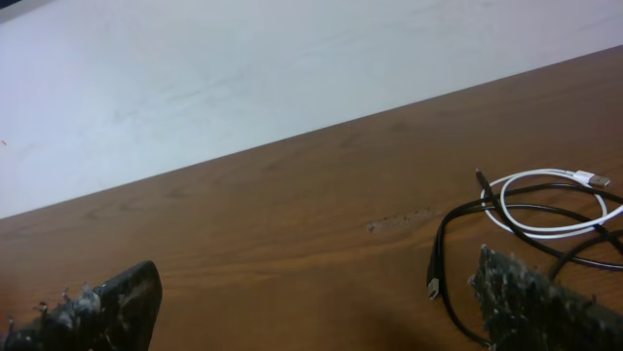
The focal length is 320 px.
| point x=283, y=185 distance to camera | 48.1 cm |
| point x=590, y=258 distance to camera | 25.0 cm |
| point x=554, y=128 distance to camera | 41.5 cm |
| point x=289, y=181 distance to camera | 48.8 cm |
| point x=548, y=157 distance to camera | 36.7 cm |
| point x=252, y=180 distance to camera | 52.4 cm |
